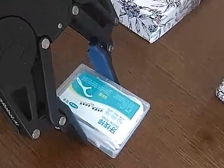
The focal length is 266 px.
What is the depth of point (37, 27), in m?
0.153
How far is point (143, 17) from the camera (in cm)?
29.9
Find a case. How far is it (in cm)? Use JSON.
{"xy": [108, 112], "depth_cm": 23.8}
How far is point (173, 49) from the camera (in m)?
0.316
